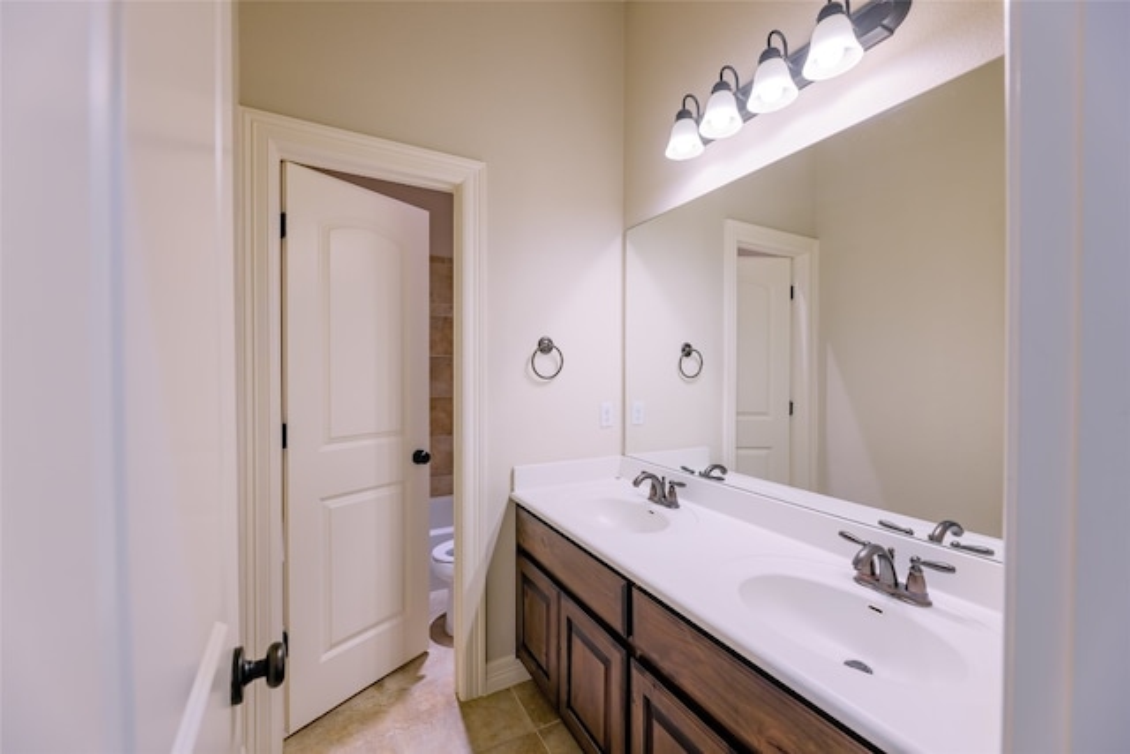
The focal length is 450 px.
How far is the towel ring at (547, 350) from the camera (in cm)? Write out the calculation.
Opposite edges: (546, 336), (546, 381)
Physical size ≈ 18.8 cm
Size in the image = 381 - 336 = 45 px
Distance from the camera = focal length × physical size / size in the image = 450 × 18.8 / 45 = 188.0 cm
